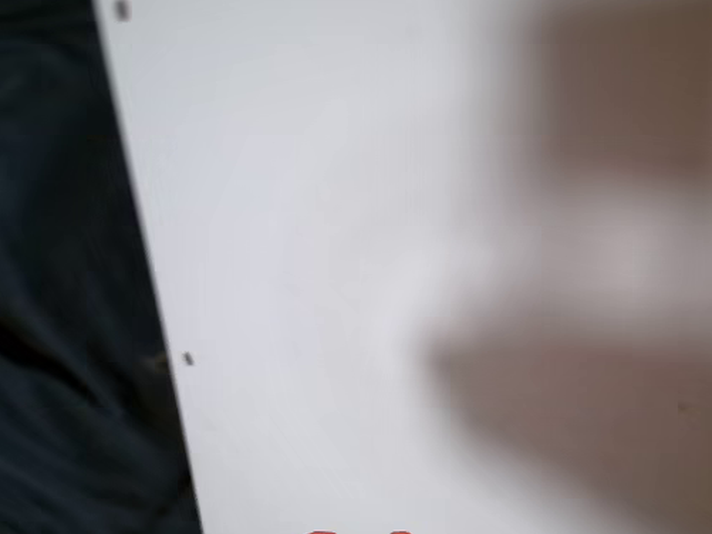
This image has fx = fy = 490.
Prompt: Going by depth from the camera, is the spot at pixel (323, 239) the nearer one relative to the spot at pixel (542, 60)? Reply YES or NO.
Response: NO

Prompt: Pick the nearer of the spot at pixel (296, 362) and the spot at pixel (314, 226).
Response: the spot at pixel (314, 226)

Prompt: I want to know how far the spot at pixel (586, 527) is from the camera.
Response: 13.1 cm

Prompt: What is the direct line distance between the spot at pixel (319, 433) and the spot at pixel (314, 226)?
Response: 8.5 cm

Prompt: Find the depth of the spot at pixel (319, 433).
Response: 19.0 cm

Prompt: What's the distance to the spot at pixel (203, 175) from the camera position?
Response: 18.5 cm

